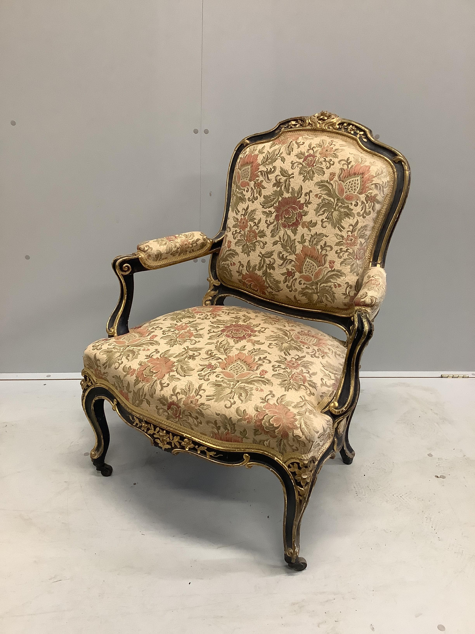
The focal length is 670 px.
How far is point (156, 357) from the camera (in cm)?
167.4
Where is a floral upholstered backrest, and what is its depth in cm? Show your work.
Position in the image: (304, 217)
Endpoints: (266, 297), (346, 132)
Apparent span = √((346 - 266)² + (297 - 132)²) = 183 px
True span ≈ 51.5 cm
Depth = focal length · true span / apparent span = 670 · 51.5 / 183 = 188.6 cm
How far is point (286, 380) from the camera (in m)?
1.585
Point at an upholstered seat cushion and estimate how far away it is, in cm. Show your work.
Position in the image: (227, 376)
Endpoints: (84, 354), (333, 392)
Apparent span = √((333 - 84)² + (392 - 354)²) = 252 px
True span ≈ 61.4 cm
Depth = focal length · true span / apparent span = 670 · 61.4 / 252 = 163.2 cm
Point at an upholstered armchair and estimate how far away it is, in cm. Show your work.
Position in the image: (256, 352)
Endpoints: (189, 451), (357, 124)
Apparent span = √((357 - 189)² + (451 - 124)²) = 368 px
True span ≈ 98.9 cm
Depth = focal length · true span / apparent span = 670 · 98.9 / 368 = 180.1 cm
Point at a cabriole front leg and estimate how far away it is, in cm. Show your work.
Position in the image: (296, 510)
Endpoints: (290, 567), (300, 466)
Apparent span = √((300 - 290)² + (567 - 466)²) = 101 px
True span ≈ 23.7 cm
Depth = focal length · true span / apparent span = 670 · 23.7 / 101 = 157.2 cm
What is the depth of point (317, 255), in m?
1.865
